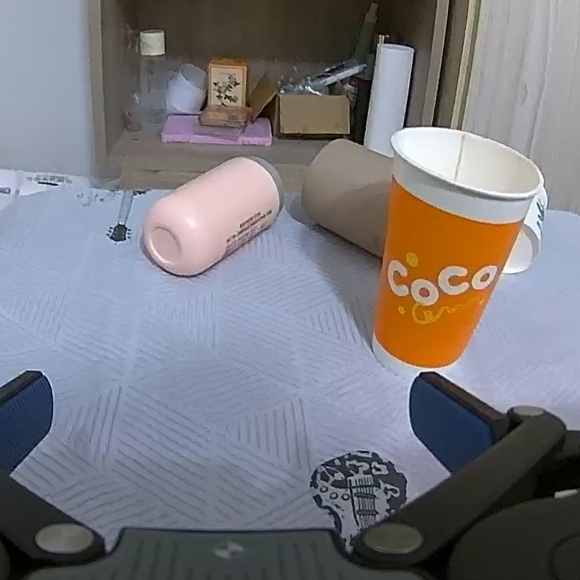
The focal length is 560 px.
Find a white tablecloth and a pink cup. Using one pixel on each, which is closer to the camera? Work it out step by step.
White tablecloth: pixel (203, 354), depth ~ 33.1 cm
Pink cup: pixel (214, 214), depth ~ 38.7 cm
Compare the depths: 33.1 < 38.7
Closer to the camera: white tablecloth
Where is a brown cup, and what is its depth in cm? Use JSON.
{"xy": [350, 204], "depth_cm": 41.9}
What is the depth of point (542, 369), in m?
0.32
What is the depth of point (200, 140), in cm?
86.1
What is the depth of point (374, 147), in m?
0.84
